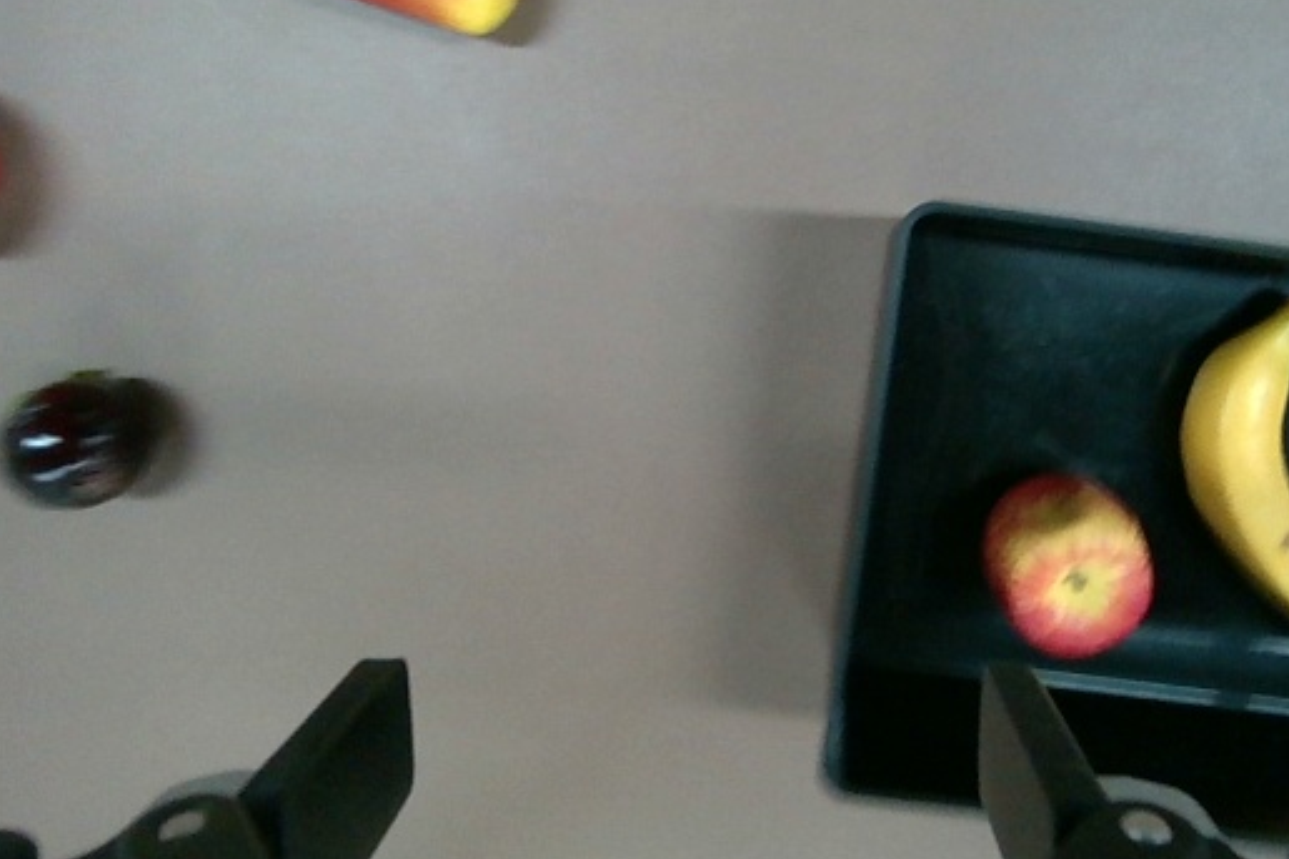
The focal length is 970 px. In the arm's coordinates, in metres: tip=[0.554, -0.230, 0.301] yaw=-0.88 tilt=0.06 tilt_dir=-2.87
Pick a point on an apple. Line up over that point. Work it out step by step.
Apple: at (1072, 567)
Spot straight below the gripper: (750, 388)
Offset right in the image: about 0.136 m
Offset up in the image: about -0.067 m
Image right, in the arm's axes = (cos(yaw), sin(yaw)) = (cos(-0.88), sin(-0.88)) = (0.637, -0.771)
Image up, in the arm's axes = (-sin(yaw), cos(yaw)) = (0.771, 0.637)
Move = offset right * image right + offset up * image up = 0.136 * (0.637, -0.771) + (-0.067) * (0.771, 0.637) = (0.035, -0.148) m
Target = tip + move = (0.554, -0.230) + (0.035, -0.148) = (0.589, -0.378) m
Length of the move = sqrt(0.035^2 + (-0.148)^2) = 0.152 m
Already lined up (within 0.02 m)? 0.152 >= 0.02, so no
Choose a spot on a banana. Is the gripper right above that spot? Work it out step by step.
Banana: at (1275, 502)
Spot straight below the gripper: (750, 388)
Offset right in the image: about 0.234 m
Offset up in the image: about -0.050 m
Image right, in the arm's axes = (cos(yaw), sin(yaw)) = (cos(-0.88), sin(-0.88)) = (0.637, -0.771)
Image up, in the arm's axes = (-sin(yaw), cos(yaw)) = (0.771, 0.637)
Move = offset right * image right + offset up * image up = 0.234 * (0.637, -0.771) + (-0.050) * (0.771, 0.637) = (0.111, -0.212) m
Target = tip + move = (0.554, -0.230) + (0.111, -0.212) = (0.665, -0.442) m
Length of the move = sqrt(0.111^2 + (-0.212)^2) = 0.239 m
Lined up (within 0.02 m)? 0.239 >= 0.02, so no
